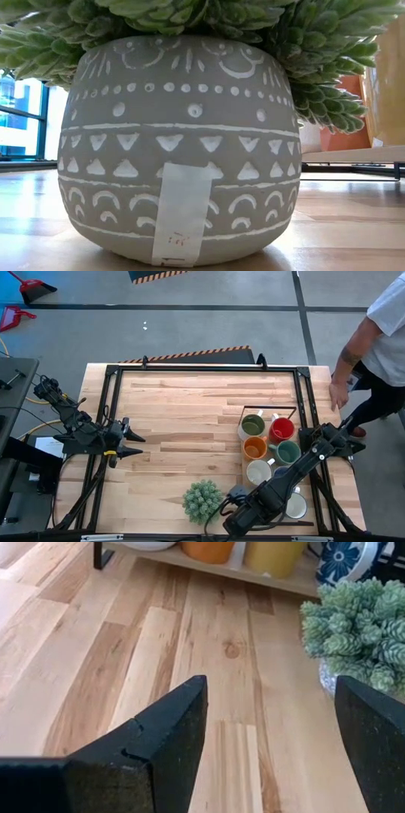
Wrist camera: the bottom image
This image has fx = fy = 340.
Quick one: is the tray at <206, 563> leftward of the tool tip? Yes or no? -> yes
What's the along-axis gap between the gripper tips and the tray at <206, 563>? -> Still 0.395m.
